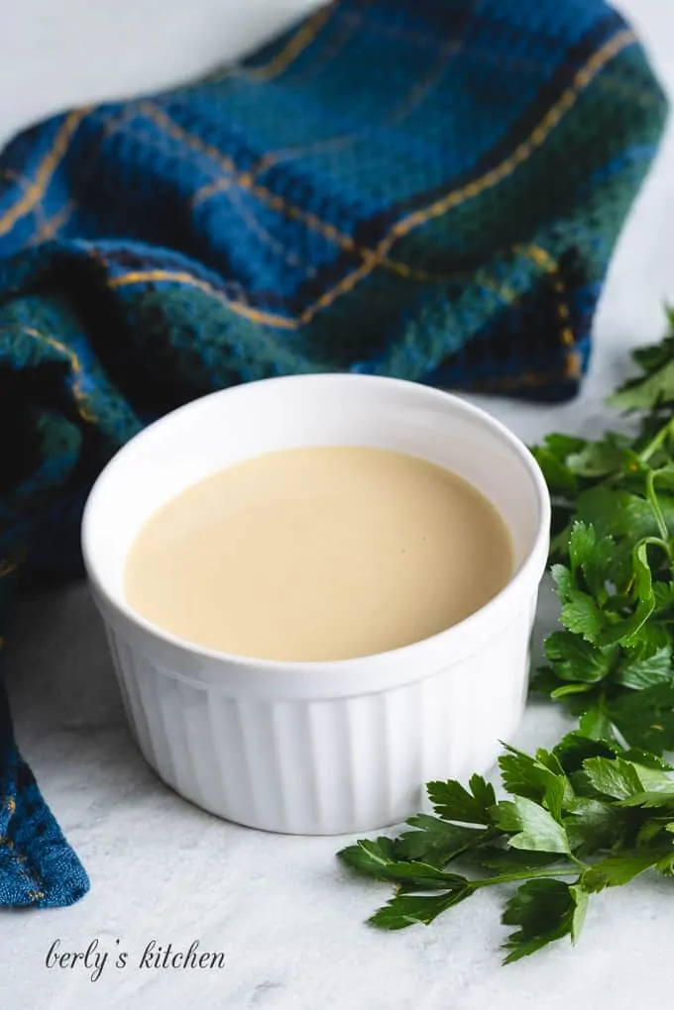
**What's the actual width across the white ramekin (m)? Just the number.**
0.09

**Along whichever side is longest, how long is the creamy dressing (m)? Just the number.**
0.08

